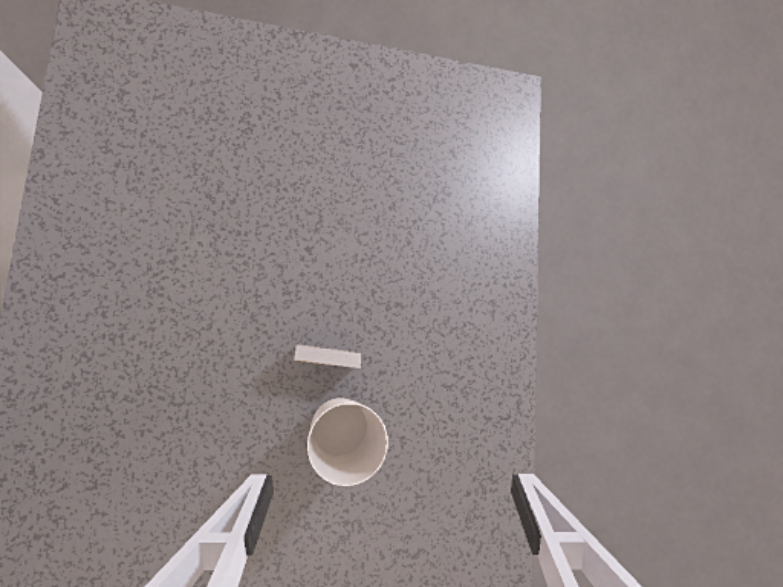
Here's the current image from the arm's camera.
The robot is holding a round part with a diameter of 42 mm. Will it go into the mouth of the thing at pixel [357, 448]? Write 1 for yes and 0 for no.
1
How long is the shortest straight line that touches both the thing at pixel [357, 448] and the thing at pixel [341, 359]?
about 33 mm
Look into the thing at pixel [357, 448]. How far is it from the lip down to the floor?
about 91 mm
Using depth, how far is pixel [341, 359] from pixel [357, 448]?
about 104 mm
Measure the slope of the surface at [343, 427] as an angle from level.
about 0 deg
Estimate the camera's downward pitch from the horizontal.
about 77 deg
